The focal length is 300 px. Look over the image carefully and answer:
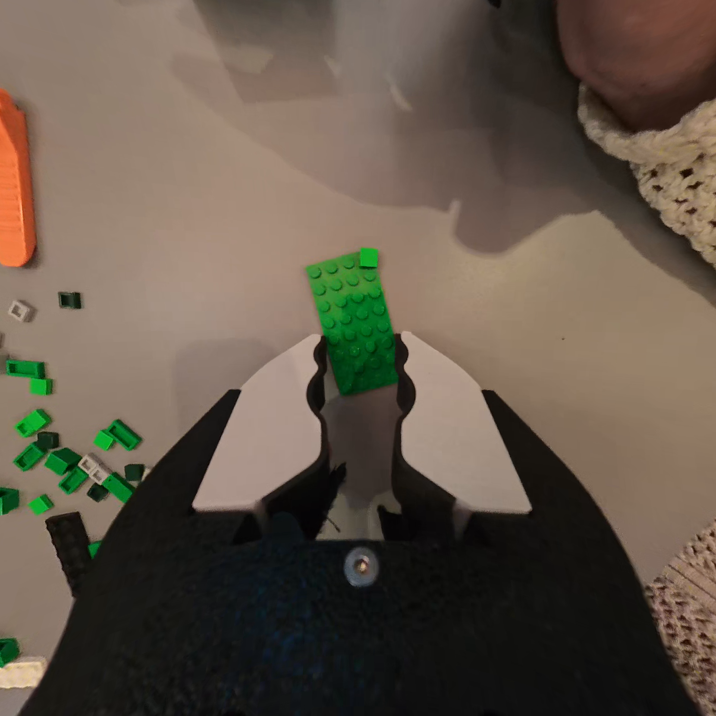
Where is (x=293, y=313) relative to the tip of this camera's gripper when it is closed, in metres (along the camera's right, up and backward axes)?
(-0.032, 0.013, -0.002)

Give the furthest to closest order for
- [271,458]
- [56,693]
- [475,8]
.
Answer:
[475,8] → [271,458] → [56,693]

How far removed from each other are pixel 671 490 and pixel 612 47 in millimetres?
193

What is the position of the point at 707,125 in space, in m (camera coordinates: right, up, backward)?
(0.106, 0.070, -0.091)

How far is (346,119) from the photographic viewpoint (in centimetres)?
13.4

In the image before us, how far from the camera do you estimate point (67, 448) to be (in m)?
0.157

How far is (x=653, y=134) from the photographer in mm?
101

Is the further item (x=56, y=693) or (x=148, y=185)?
(x=148, y=185)

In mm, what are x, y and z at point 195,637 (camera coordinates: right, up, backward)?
(-23, -39, -42)

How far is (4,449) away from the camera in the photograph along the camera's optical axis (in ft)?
0.519

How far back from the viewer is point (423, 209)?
138 mm

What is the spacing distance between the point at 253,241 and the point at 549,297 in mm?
142

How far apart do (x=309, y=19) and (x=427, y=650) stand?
0.207m

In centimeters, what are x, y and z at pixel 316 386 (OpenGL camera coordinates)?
(-1.4, -1.0, -9.9)

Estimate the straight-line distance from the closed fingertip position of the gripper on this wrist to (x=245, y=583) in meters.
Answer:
0.108

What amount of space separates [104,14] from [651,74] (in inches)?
8.42

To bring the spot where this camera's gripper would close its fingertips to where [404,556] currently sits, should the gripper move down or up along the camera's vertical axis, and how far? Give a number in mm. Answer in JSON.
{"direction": "down", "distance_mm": 43}

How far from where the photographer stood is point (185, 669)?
39mm

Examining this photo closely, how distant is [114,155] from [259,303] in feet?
0.303

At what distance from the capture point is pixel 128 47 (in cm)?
13.1

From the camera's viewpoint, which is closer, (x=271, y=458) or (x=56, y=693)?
(x=56, y=693)

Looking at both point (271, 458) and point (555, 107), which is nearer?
point (271, 458)

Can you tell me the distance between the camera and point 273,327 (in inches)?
5.80

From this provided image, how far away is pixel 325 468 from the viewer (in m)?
0.075

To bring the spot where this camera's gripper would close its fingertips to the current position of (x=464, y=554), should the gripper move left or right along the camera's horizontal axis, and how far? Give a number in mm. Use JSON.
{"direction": "right", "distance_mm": 17}

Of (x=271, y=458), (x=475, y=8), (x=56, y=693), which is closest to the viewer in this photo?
(x=56, y=693)

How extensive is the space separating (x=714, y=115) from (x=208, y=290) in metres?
0.191
